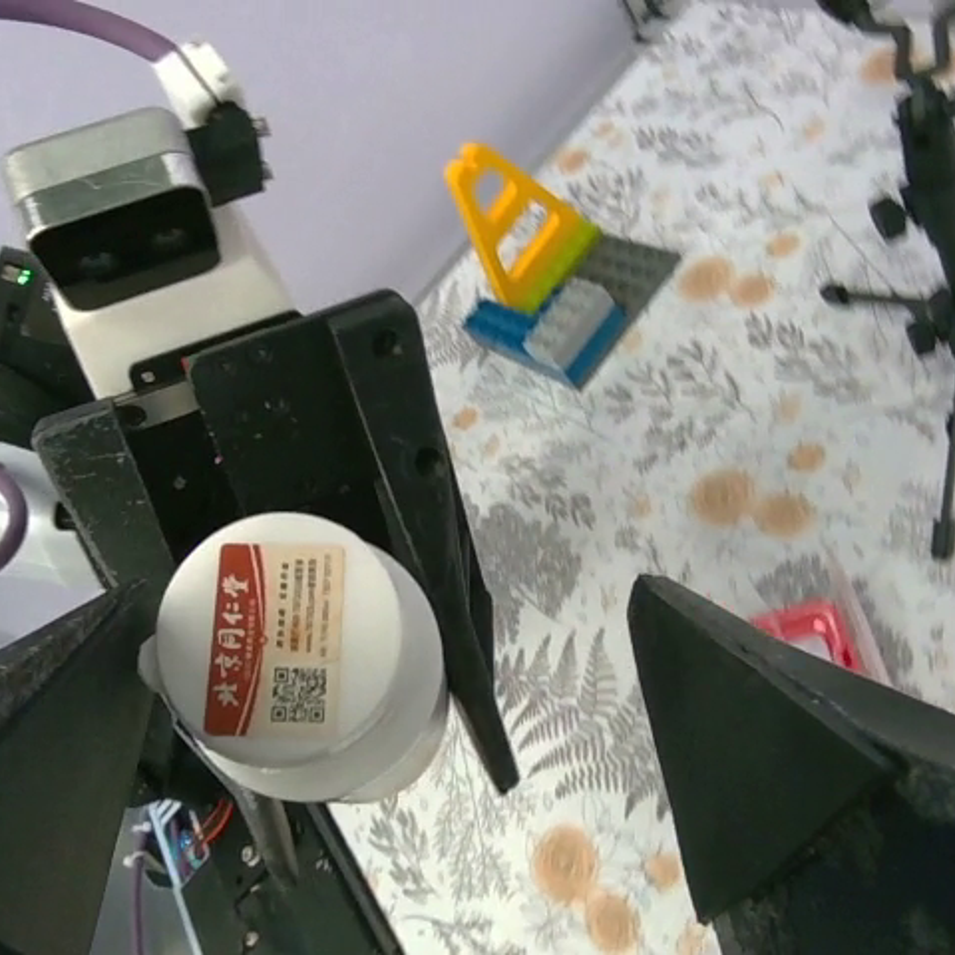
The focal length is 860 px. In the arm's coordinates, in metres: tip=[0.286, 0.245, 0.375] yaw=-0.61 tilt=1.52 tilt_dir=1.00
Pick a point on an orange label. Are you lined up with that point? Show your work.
Orange label: at (271, 697)
Going straight down, the gripper lands at: (882, 909)
Gap right in the picture ≈ -0.008 m
Gap up in the picture ≈ -0.023 m (measured parallel to the ground, though from here the point appears above the landing spot)
Picture right, in the arm's axes = (cos(yaw), sin(yaw)) = (cos(-0.61), sin(-0.61)) = (0.820, -0.573)
Picture up, in the arm's axes = (-sin(yaw), cos(yaw)) = (0.573, 0.820)
Move = gap right × picture right + gap up × picture up = -0.008 × (0.820, -0.573) + (-0.023) × (0.573, 0.820) = (-0.020, -0.014) m
New position = tip + move = (0.286, 0.245) + (-0.020, -0.014) = (0.266, 0.231) m
Distance to move = √((-0.020)² + (-0.014)²) = 0.024 m
Lined up (within 0.02 m)? 0.024 ≥ 0.02, so no
